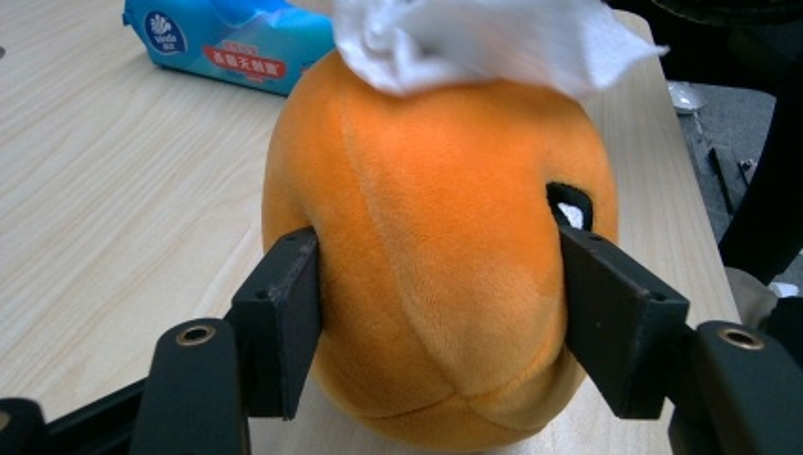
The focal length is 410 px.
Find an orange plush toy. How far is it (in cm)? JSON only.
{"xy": [423, 173], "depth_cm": 7.6}
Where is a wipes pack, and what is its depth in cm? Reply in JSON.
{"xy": [249, 42], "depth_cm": 25.1}
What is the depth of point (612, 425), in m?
0.15
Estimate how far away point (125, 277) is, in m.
0.19
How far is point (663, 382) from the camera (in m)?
0.07
